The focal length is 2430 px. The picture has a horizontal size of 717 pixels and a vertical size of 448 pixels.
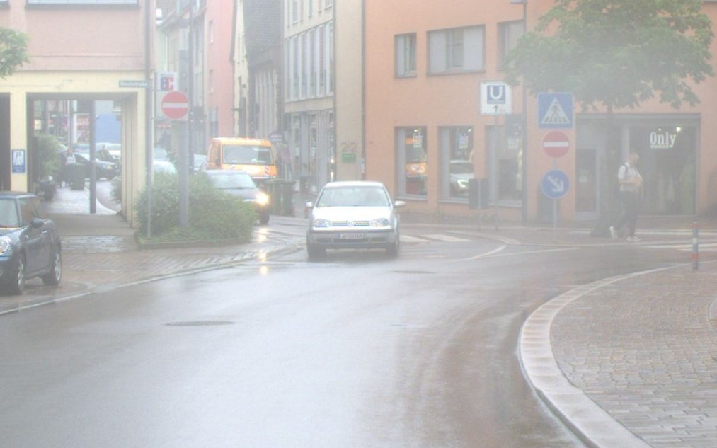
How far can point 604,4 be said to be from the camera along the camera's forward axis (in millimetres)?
55105

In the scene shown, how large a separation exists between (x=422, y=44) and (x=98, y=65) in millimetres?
25962

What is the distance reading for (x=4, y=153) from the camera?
194 feet

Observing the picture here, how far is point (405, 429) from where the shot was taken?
1557 cm

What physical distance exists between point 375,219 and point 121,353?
24.2m

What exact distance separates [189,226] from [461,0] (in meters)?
24.8

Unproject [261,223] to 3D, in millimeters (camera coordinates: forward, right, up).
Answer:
(50768, -2032, 11)

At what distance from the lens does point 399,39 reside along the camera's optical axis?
3078 inches

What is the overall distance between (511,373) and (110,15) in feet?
44.0

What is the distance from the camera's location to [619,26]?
5328 centimetres

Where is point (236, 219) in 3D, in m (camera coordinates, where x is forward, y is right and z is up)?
(49.79, -2.51, 0.09)

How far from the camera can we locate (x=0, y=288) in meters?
34.7

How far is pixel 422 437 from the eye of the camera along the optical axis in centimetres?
1527

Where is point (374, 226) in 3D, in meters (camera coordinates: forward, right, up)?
(46.08, 0.31, -0.04)

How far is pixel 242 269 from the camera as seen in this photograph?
165 ft

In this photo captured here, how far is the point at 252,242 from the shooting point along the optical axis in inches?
1966
